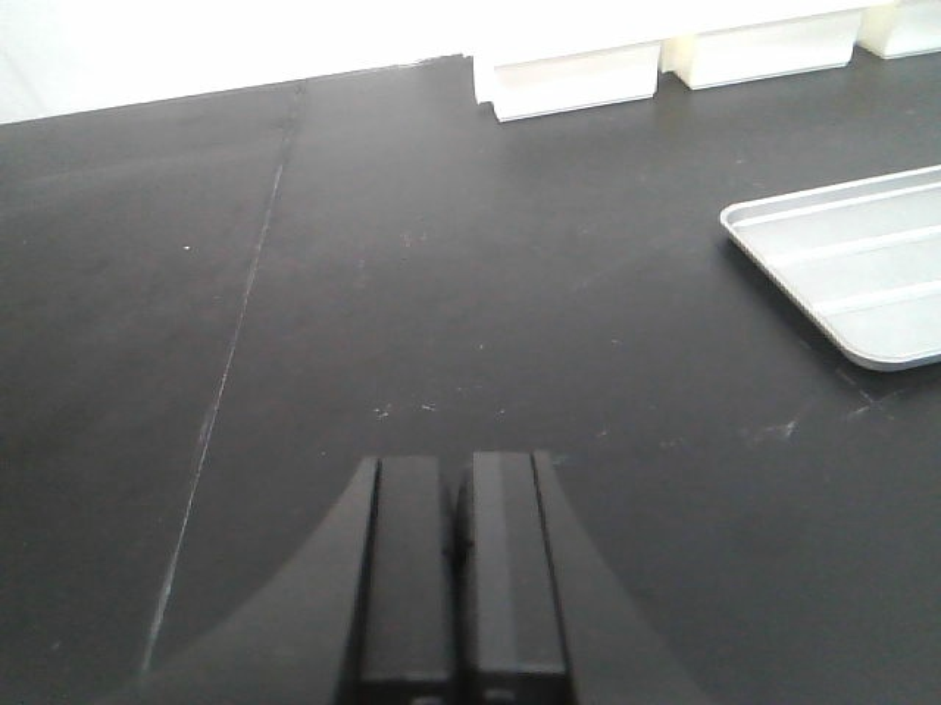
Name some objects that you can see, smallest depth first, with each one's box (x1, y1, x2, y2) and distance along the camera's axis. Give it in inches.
- silver metal tray: [720, 164, 941, 370]; 14.5 in
- white plastic bin: [662, 10, 862, 90]; 22.4 in
- white plastic bin: [475, 43, 660, 122]; 22.5 in

